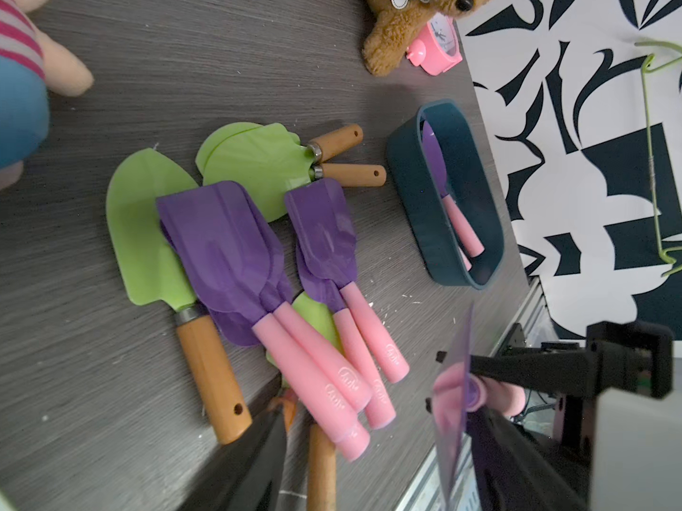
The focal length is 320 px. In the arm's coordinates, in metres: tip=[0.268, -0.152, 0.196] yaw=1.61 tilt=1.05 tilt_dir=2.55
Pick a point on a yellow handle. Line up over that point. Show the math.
Yellow handle: pixel (202, 346)
Going straight down, the gripper lands at: (184, 389)
Error right in the picture ~ -0.001 m
Error up in the picture ~ 0.026 m
Picture right, in the arm's axes = (cos(yaw), sin(yaw)) = (cos(1.61), sin(1.61)) = (-0.039, 0.999)
Picture up, in the arm's axes = (-sin(yaw), cos(yaw)) = (-0.999, -0.039)
Move = error right * picture right + error up * picture up = -0.001 * (-0.039, 0.999) + 0.026 * (-0.999, -0.039) = (-0.026, -0.002) m
Goal = tip + move = (0.268, -0.152) + (-0.026, -0.002) = (0.242, -0.154) m
Distance to move = sqrt((-0.026)**2 + (-0.002)**2) = 0.026 m
Lined up before moving (within 0.02 m)? 0.026 >= 0.02, so no
